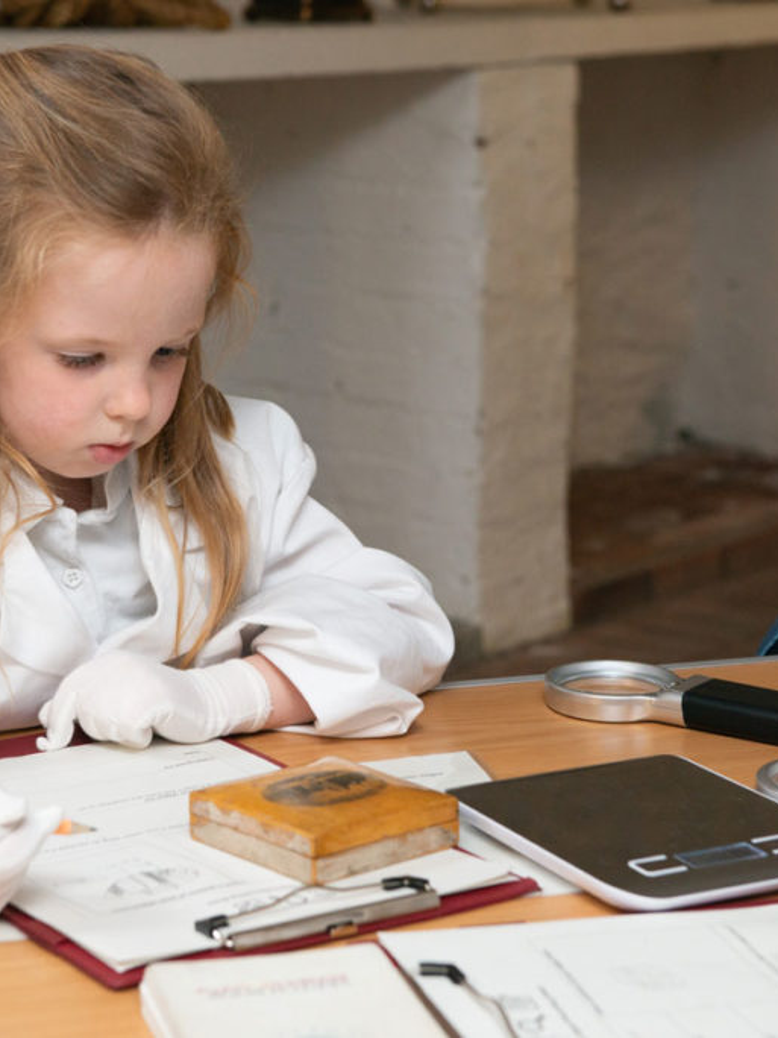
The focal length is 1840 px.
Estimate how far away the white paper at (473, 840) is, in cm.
117.3
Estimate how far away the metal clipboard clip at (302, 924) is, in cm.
93.3
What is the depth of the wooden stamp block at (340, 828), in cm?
101.2
